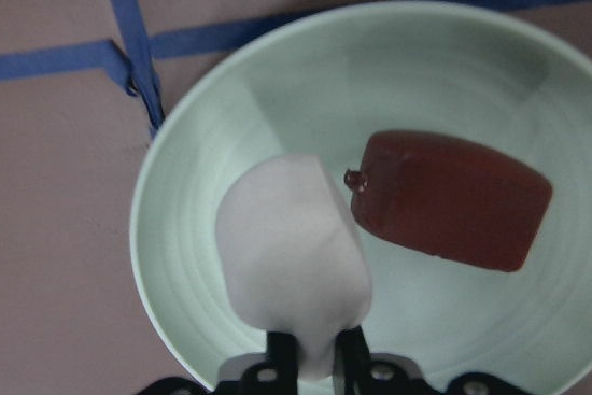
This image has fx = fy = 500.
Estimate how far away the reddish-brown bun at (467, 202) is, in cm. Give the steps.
Real size ≈ 5.7 cm
Edges: (359, 171), (539, 224)
Size in the image = √((539 - 359)² + (224 - 171)²) = 188 px
Depth = focal length × real size / size in the image = 500 × 5.7 / 188 = 15.2 cm
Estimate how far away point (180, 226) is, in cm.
20.8
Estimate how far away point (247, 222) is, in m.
0.15
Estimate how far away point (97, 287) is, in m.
0.24
